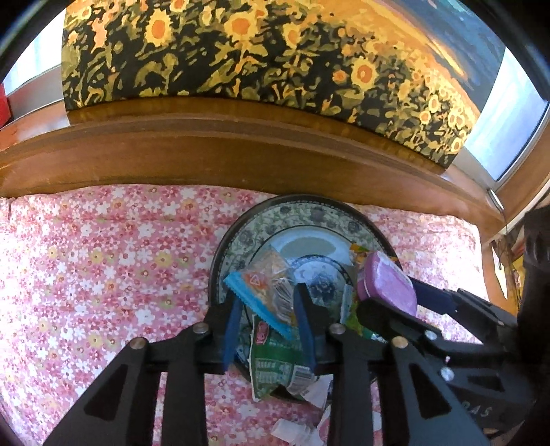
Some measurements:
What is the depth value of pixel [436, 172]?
204 millimeters, roughly.
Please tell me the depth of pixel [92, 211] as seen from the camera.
That's 131 millimeters.
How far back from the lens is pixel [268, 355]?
The camera is 104 millimeters from pixel [268, 355].
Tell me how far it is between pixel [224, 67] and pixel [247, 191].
My estimate is 108 millimeters.
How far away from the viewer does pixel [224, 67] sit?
Pixel [224, 67] sits about 122 millimeters away.
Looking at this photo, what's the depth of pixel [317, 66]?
127 millimeters or so.
